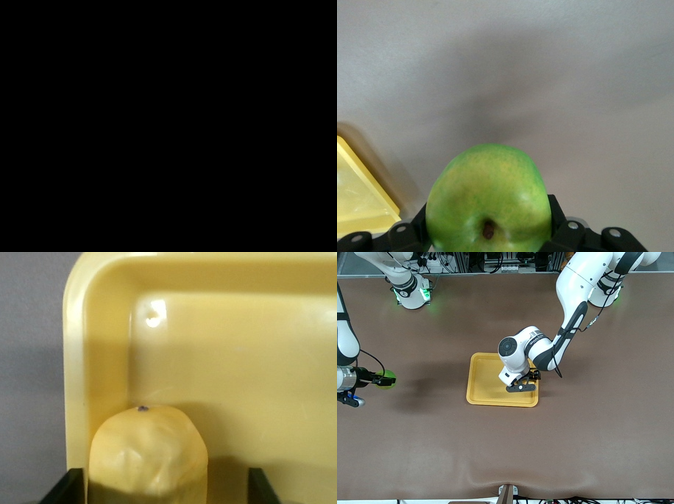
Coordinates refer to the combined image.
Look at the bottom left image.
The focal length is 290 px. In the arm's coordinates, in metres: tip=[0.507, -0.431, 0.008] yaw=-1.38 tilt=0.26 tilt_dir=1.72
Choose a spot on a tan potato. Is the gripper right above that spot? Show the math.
Tan potato: pixel (146, 472)
Going straight down, the gripper lands at: (166, 487)
Error right in the picture: about 0.002 m
Error up in the picture: about 0.023 m
Picture right, in the arm's axes = (cos(yaw), sin(yaw)) = (cos(-1.38), sin(-1.38)) = (0.190, -0.982)
Picture up, in the arm's axes = (-sin(yaw), cos(yaw)) = (0.982, 0.190)
Move = error right * picture right + error up * picture up = 0.002 * (0.190, -0.982) + 0.023 * (0.982, 0.190) = (0.023, 0.002) m
Target = tip + move = (0.507, -0.431) + (0.023, 0.002) = (0.530, -0.429) m
Length of the move = sqrt(0.023^2 + 0.002^2) = 0.023 m
Lined up (within 0.02 m)? 0.023 >= 0.02, so no
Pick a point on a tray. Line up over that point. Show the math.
Tray: pixel (278, 346)
Going straight down, the gripper lands at: (166, 487)
Error right in the picture: about 0.061 m
Error up in the picture: about 0.079 m
Picture right, in the arm's axes = (cos(yaw), sin(yaw)) = (cos(-1.38), sin(-1.38)) = (0.190, -0.982)
Picture up, in the arm's axes = (-sin(yaw), cos(yaw)) = (0.982, 0.190)
Move = error right * picture right + error up * picture up = 0.061 * (0.190, -0.982) + 0.079 * (0.982, 0.190) = (0.089, -0.045) m
Target = tip + move = (0.507, -0.431) + (0.089, -0.045) = (0.596, -0.476) m
Length of the move = sqrt(0.089^2 + (-0.045)^2) = 0.100 m
Lined up already (within 0.02 m)? 0.100 >= 0.02, so no
